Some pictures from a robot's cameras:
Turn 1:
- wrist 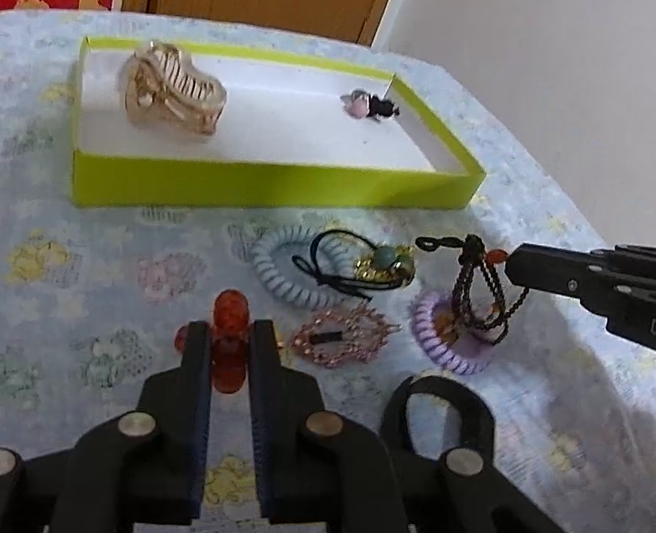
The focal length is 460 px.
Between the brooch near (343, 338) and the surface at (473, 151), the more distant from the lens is the surface at (473, 151).
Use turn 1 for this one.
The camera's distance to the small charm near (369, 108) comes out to 38 cm.
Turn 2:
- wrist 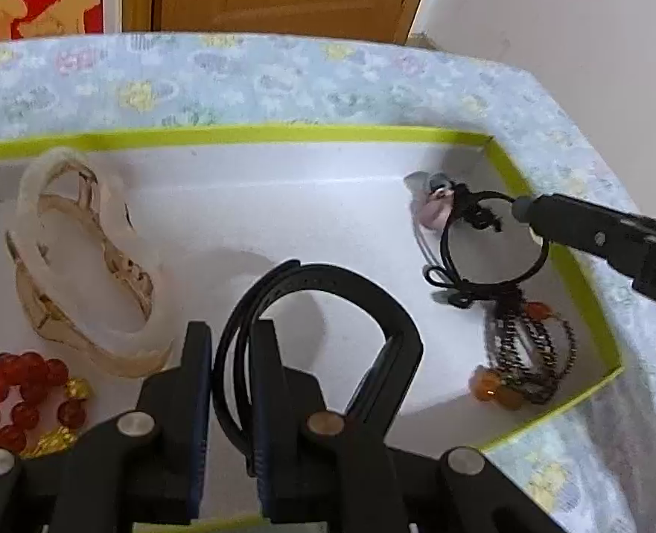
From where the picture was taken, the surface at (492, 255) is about 24 cm away.
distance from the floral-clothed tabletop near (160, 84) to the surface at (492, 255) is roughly 21 cm
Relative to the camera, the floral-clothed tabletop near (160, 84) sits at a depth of 24 cm.
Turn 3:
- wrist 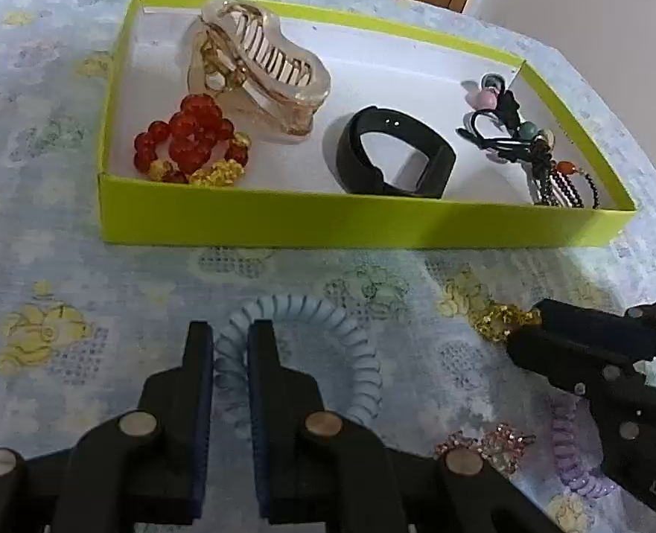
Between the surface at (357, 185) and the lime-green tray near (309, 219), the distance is 4 cm.
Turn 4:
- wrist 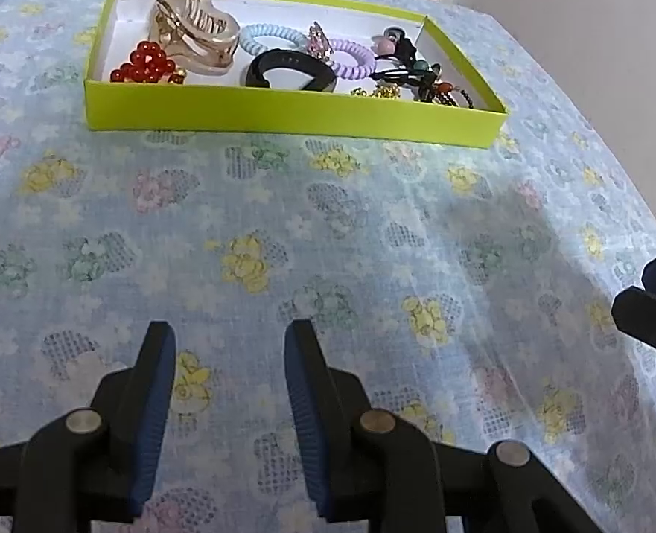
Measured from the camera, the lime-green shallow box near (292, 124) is 26 cm away.
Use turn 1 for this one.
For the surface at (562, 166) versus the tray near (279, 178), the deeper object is the surface at (562, 166).
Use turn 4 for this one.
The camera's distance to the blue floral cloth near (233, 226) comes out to 22 cm.
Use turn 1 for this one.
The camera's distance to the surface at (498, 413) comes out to 22 cm.
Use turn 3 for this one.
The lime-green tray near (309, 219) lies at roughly 16 cm from the camera.
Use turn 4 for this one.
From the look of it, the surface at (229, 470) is 15 cm from the camera.
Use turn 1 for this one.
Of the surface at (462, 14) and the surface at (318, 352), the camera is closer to the surface at (318, 352).
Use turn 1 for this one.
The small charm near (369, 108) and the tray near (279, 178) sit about 17 cm from each other.
